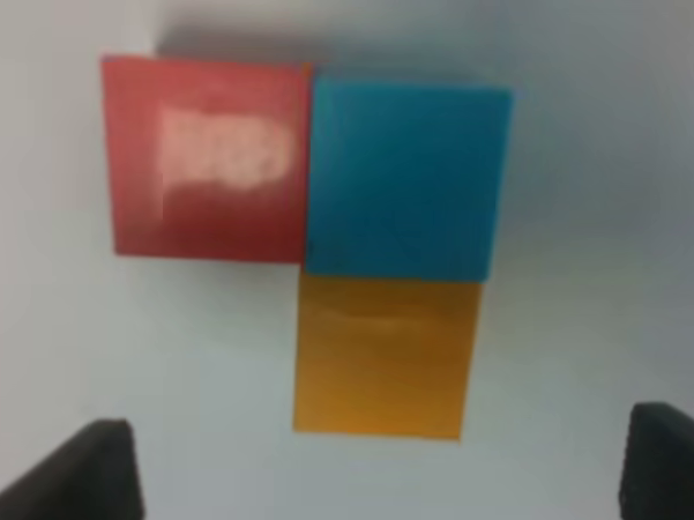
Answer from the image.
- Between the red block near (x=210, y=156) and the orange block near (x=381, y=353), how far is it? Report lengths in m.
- approx. 0.057 metres
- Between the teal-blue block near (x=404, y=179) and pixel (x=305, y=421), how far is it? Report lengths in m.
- approx. 0.062 metres
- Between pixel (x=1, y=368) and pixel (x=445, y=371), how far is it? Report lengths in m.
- approx. 0.127 metres
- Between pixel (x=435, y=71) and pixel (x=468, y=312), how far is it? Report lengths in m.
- approx. 0.062 metres
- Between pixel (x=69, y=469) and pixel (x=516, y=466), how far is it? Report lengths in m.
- approx. 0.144 metres
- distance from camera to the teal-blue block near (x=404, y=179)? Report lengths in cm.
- approx. 14.0 centimetres
